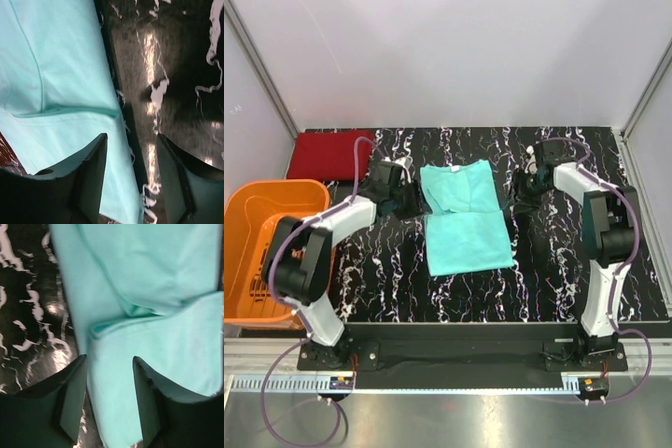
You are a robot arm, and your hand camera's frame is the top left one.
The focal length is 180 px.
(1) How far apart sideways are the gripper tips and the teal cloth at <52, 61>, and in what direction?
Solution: left: 7.6 cm
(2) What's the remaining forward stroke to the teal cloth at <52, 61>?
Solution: 7.1 cm
